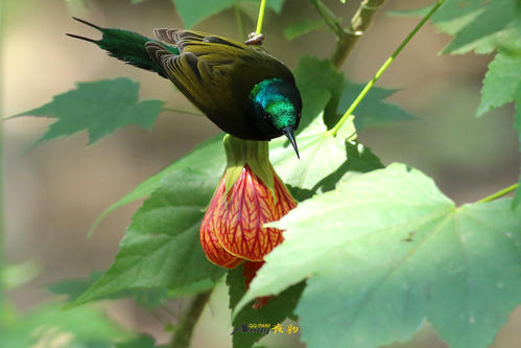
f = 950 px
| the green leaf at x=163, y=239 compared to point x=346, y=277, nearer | Point x=346, y=277. |
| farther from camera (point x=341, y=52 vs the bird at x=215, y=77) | Point x=341, y=52. |
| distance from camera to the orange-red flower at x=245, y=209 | 314 millimetres. |
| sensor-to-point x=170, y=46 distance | 342 millimetres. |
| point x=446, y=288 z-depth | 293 millimetres. |
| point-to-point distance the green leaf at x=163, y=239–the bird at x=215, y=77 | 70 millimetres. |
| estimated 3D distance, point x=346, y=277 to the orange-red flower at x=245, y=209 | 42 millimetres. |
